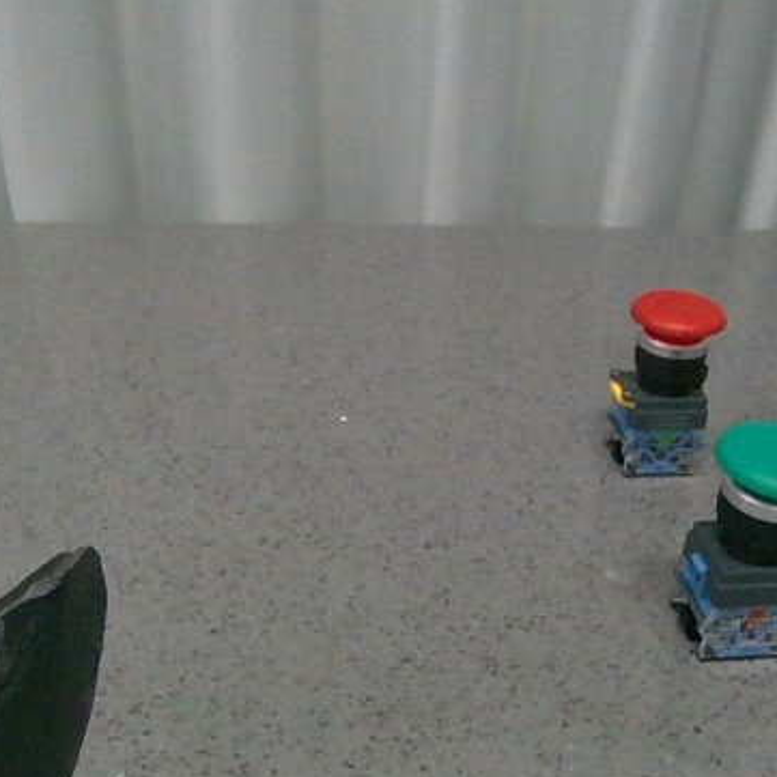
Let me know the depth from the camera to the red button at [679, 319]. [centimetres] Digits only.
34.6
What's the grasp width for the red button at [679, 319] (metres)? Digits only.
0.037
